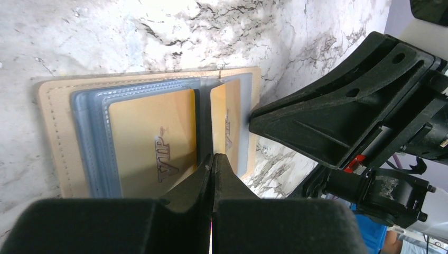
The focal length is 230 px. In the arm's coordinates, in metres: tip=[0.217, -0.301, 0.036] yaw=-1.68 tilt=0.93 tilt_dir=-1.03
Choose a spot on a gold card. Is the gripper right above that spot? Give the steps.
Gold card: at (153, 120)
Where the gripper would land: (199, 151)
Gap right in the image ≈ -0.033 m
Gap up in the image ≈ 0.031 m
Image right, in the arm's axes = (cos(yaw), sin(yaw)) = (cos(-1.68), sin(-1.68)) = (-0.109, -0.994)
Image up, in the arm's axes = (-sin(yaw), cos(yaw)) = (0.994, -0.109)
Move = gap right × image right + gap up × image up = -0.033 × (-0.109, -0.994) + 0.031 × (0.994, -0.109) = (0.034, 0.029) m
Target = tip + move = (0.217, -0.301) + (0.034, 0.029) = (0.251, -0.272) m
Distance to move = √(0.034² + 0.029²) = 0.045 m
Lined up (within 0.02 m)? 0.045 ≥ 0.02, so no
